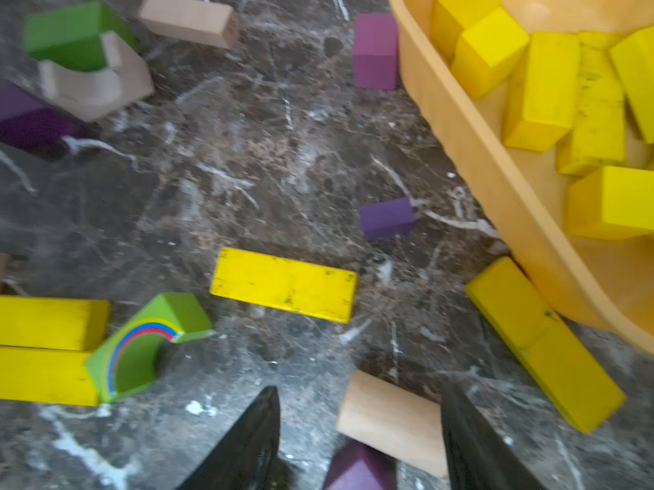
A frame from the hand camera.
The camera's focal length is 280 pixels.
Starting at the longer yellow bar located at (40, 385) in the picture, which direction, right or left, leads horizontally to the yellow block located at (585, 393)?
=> right
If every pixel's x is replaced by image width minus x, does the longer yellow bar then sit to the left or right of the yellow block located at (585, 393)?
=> right
